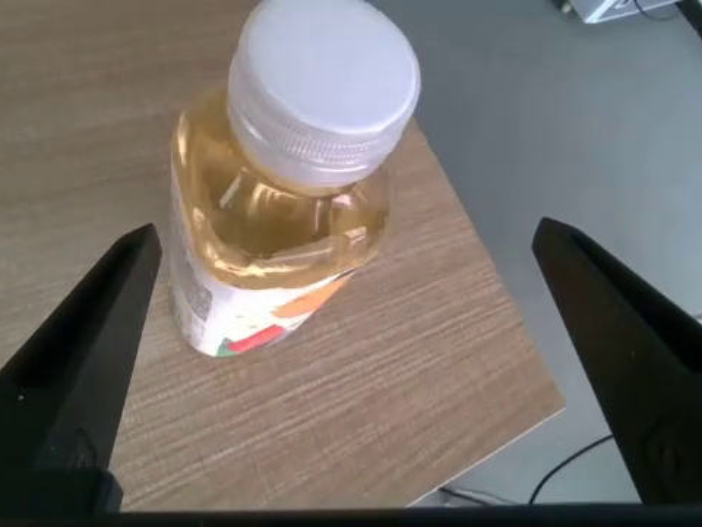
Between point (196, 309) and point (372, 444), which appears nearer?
point (196, 309)

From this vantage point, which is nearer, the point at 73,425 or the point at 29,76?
the point at 73,425

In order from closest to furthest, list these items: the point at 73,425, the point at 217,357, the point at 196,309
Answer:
the point at 73,425 → the point at 196,309 → the point at 217,357

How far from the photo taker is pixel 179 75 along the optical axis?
30.1cm

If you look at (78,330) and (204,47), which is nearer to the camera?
(78,330)

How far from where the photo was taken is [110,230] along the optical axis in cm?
25.5

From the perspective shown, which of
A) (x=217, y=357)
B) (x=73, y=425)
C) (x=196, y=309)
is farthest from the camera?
(x=217, y=357)

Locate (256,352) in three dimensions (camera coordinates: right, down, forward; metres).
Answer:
(-0.052, 0.048, 0.258)

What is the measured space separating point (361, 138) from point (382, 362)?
204mm

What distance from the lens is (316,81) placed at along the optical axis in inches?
3.80

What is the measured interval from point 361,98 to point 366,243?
4.8 centimetres

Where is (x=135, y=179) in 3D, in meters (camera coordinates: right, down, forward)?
(-0.127, -0.050, 0.269)

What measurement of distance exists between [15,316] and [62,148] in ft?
0.325

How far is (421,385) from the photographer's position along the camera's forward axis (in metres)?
0.288

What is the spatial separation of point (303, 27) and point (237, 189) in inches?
1.68

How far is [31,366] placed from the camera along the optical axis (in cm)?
7.2

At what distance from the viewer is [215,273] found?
0.445ft

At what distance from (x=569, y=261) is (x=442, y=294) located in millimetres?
207

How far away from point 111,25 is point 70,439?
1.020ft

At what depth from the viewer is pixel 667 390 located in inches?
3.18

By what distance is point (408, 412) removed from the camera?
0.916 feet

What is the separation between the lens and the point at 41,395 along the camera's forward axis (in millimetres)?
67

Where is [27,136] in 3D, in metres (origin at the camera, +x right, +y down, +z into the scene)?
(-0.183, -0.072, 0.251)
